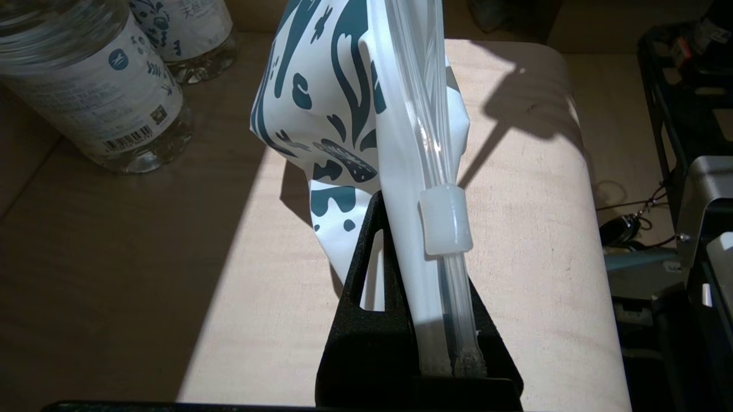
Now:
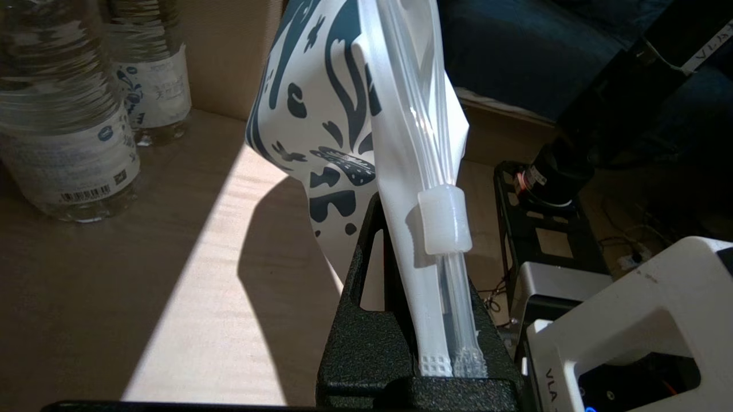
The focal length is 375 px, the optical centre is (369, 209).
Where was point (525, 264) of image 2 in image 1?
[699, 160]
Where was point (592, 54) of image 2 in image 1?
out of view
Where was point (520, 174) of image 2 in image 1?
[681, 38]
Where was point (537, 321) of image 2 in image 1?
[725, 235]
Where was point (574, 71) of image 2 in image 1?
out of view
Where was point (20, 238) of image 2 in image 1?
[90, 197]
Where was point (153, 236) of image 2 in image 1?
[210, 178]
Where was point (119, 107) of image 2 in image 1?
[127, 25]
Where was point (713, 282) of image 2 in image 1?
out of view
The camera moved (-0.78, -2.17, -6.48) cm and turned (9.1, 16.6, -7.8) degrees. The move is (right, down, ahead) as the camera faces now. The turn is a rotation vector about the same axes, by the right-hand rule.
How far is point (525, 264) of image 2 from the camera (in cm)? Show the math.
In image 1: (699, 160)
Lens distortion: small
Corrected for the turn = (699, 160) rotated by (-9.1, -16.6, 7.8) degrees = (541, 254)
Parallax in x = 541 - 525 = 16 px
Pixels from centre = 541 - 369 = 172 px
Depth = (focal length * move right - pixels from centre * move ahead) / parallax = (375 * (-0.78) - 172 * (-6.48)) / 16 = (-292.5 - (-1114.56)) / 16 = 822.06 / 16 = 51.4 cm
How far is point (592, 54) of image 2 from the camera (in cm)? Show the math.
In image 1: out of view, so can't triangulate
Depth by eye ≈ 118.4 cm
